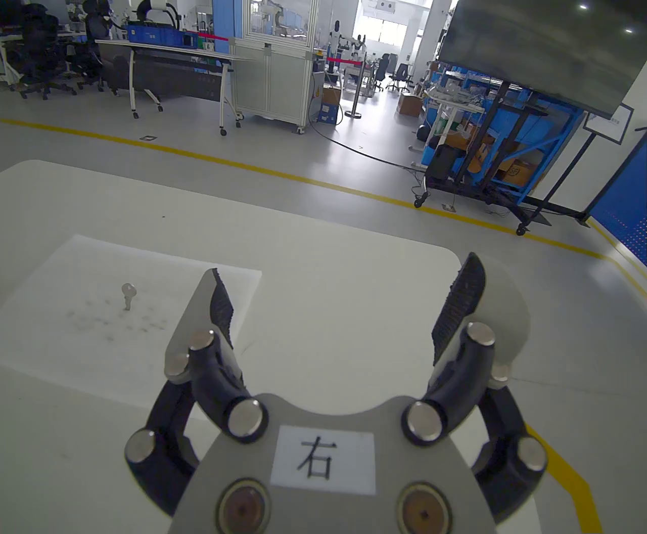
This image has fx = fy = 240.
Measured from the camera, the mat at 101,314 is 28.2 cm away.
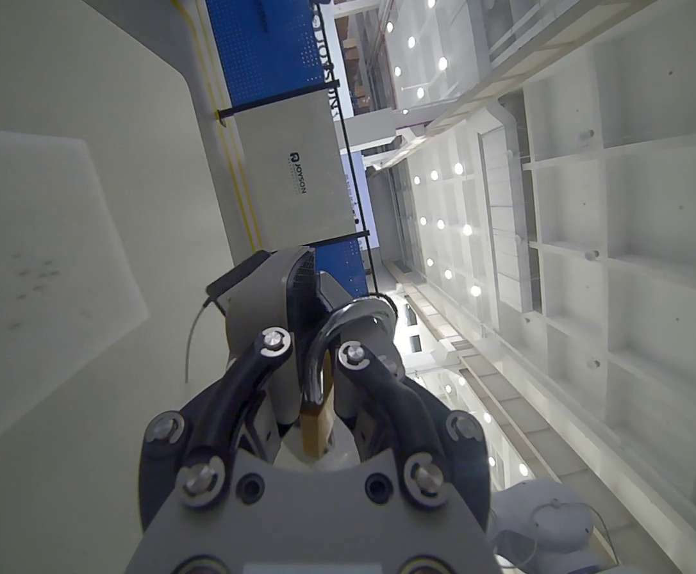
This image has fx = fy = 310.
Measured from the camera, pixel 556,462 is 508.3 cm away.
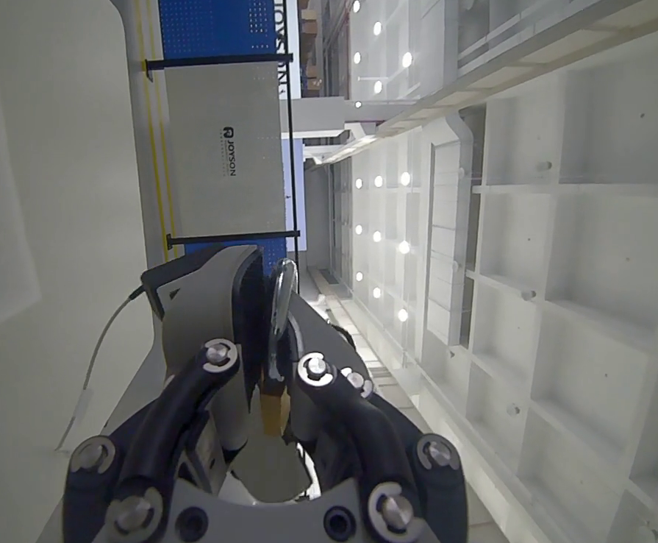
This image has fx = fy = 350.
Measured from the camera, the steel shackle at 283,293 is 11.2 cm away.
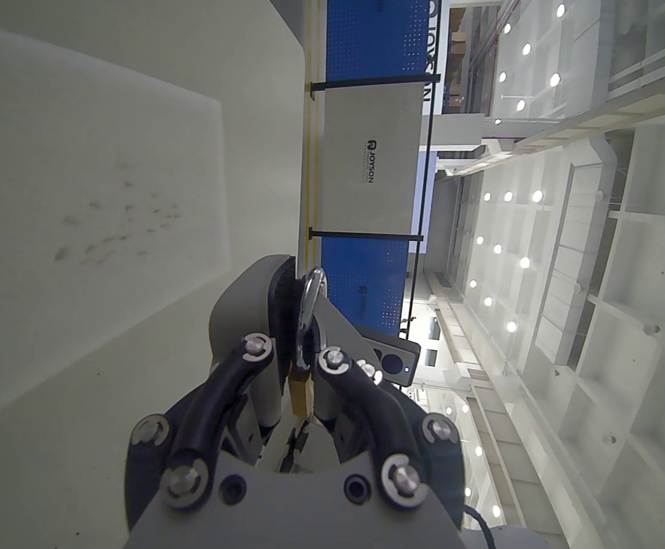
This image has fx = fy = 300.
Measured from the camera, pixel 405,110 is 260.1 cm away.
